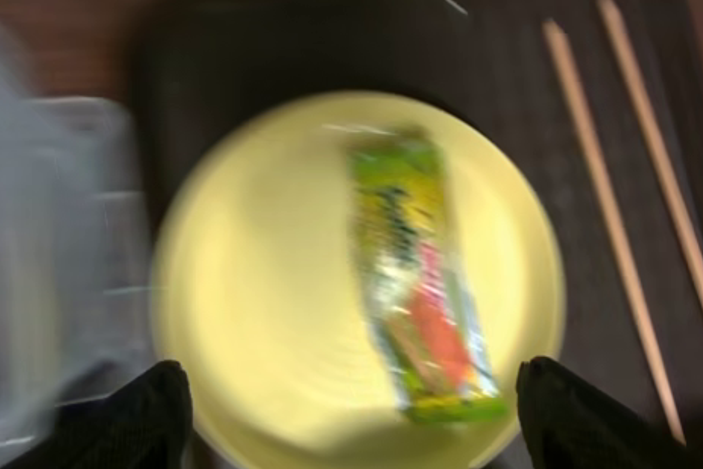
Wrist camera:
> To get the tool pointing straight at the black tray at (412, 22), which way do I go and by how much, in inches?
right by 1.3in; up by 1.9in
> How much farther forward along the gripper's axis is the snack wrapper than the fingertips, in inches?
4.7in
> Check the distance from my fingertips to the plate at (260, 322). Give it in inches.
5.7in
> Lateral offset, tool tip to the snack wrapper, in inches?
right by 1.3in
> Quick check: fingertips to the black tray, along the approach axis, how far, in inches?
8.0in
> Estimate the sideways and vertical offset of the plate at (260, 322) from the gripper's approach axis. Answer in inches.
left by 1.6in; down by 3.1in
